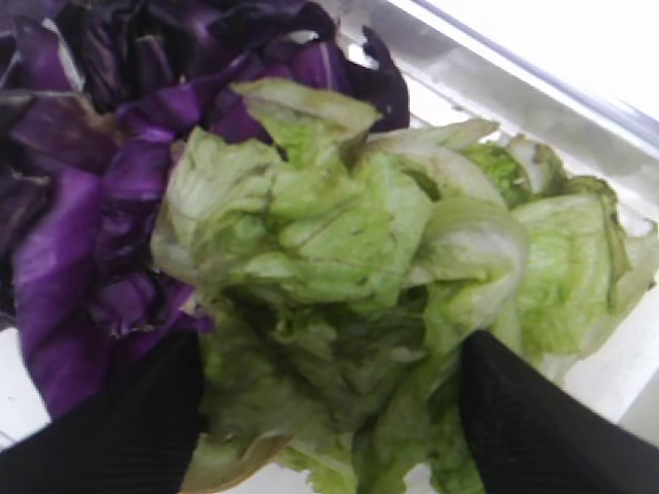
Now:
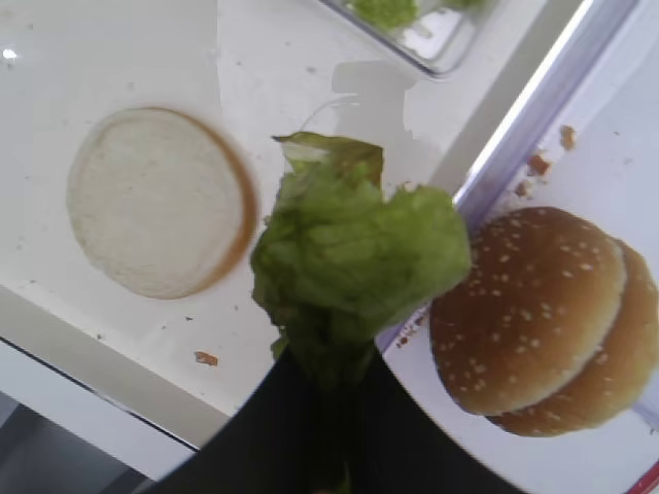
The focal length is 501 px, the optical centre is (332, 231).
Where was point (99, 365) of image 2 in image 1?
out of view
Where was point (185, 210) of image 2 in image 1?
out of view
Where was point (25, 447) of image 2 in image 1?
out of view
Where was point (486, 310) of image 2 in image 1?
out of view
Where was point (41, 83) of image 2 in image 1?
out of view
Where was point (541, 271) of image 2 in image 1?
out of view
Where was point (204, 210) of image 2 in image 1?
out of view
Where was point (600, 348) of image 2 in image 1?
out of view
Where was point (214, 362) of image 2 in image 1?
out of view
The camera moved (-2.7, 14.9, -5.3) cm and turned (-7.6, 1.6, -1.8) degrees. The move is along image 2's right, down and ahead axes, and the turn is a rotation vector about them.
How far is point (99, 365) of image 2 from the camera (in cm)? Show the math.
Same point in image 1: out of view, so can't triangulate
Estimated depth ≈ 27.5 cm
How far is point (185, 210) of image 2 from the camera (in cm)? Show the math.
Same point in image 1: out of view, so can't triangulate
Estimated depth ≈ 24.4 cm
